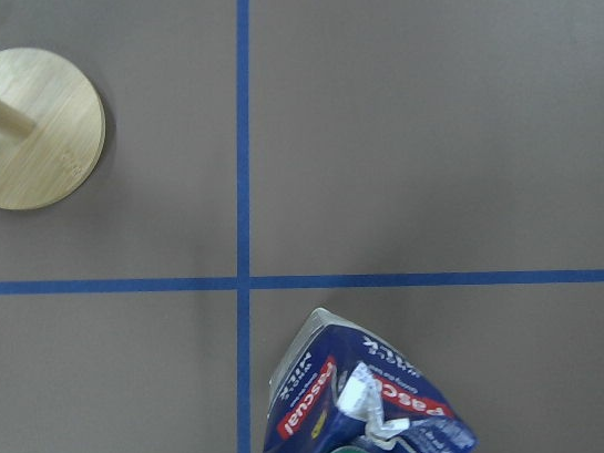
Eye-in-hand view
camera-to-point (468, 374) distance (m): 0.41
camera-to-point (258, 442) distance (m): 0.40
distance from point (31, 86) to point (31, 109) (m): 0.02
